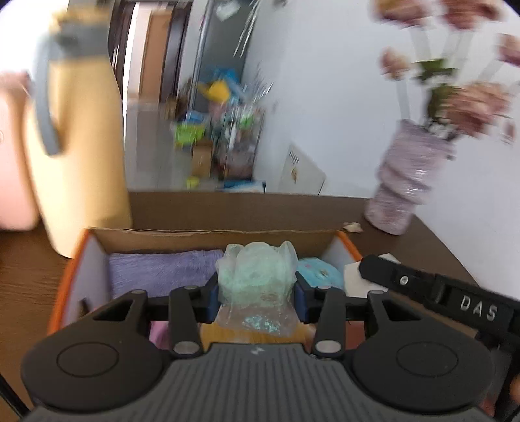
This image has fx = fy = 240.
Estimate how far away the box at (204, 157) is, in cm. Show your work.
Real span ~ 16.6 cm
Endpoints: (192, 157), (212, 158)
Span in the image = sqrt((212 - 192)**2 + (158 - 157)**2) = 20 px
Depth = focal length * real span / span in the image = 240 * 16.6 / 20 = 199.2 cm
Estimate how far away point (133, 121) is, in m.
3.092
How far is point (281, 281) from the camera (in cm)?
12.0
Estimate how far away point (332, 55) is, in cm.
98.9
